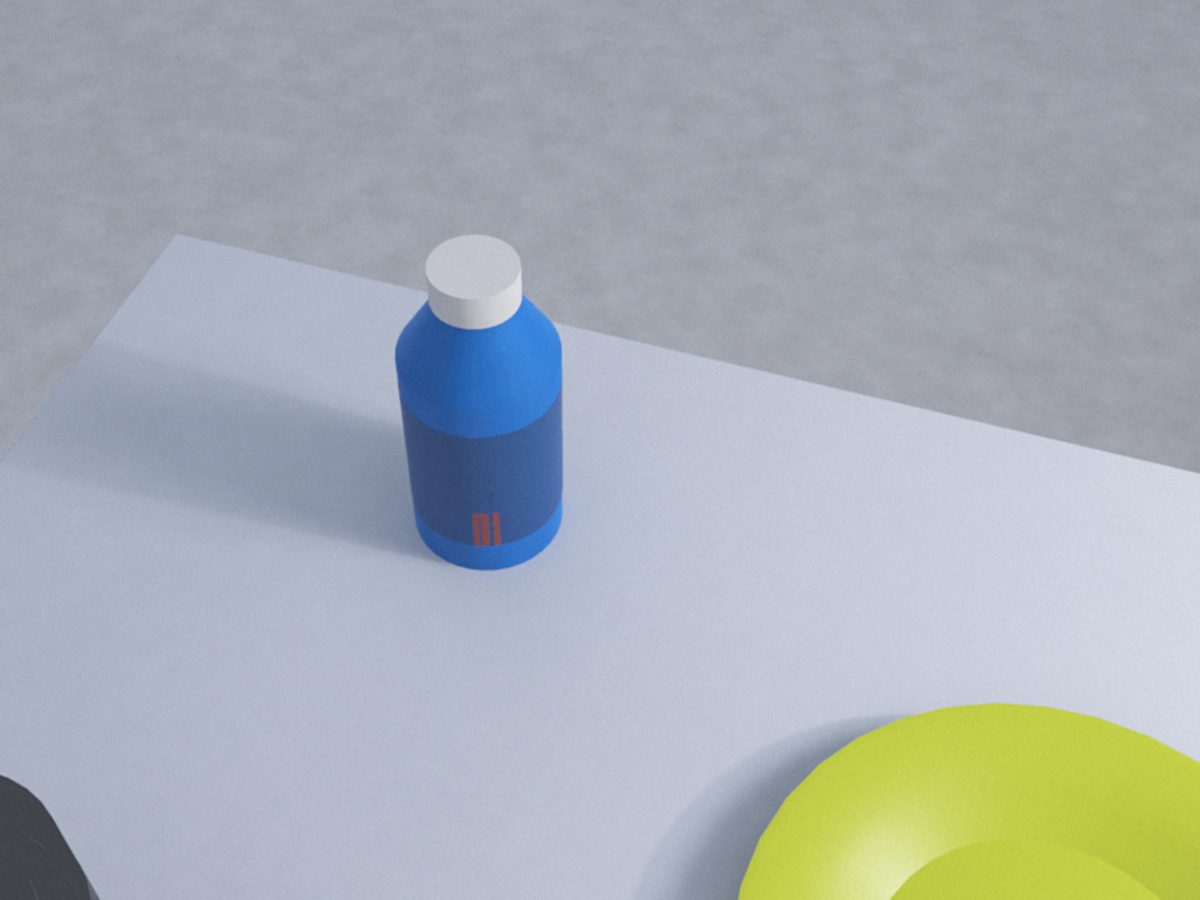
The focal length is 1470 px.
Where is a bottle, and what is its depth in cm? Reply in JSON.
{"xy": [482, 409], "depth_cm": 47.1}
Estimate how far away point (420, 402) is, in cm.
47.7
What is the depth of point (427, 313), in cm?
47.2
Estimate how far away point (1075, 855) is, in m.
0.463
